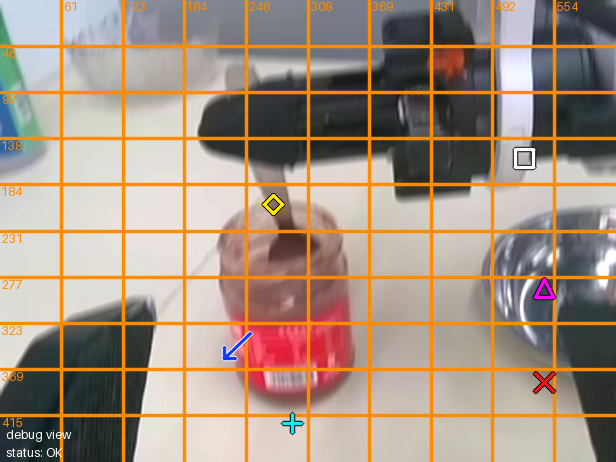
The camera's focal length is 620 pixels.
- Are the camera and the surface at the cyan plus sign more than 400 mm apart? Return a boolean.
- False
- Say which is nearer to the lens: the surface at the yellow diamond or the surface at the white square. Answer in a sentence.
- The surface at the white square is nearer.
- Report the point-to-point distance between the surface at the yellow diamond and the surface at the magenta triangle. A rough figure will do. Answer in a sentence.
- It's about 159 mm.
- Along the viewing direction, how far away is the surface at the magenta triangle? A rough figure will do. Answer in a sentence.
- I'd estimate 327 mm.
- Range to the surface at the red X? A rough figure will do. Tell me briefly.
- Looks like 282 mm.
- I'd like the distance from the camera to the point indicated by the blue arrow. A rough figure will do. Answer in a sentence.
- The point indicated by the blue arrow sits about 317 mm away.
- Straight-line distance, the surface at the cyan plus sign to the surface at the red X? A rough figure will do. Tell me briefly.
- roughly 117 mm
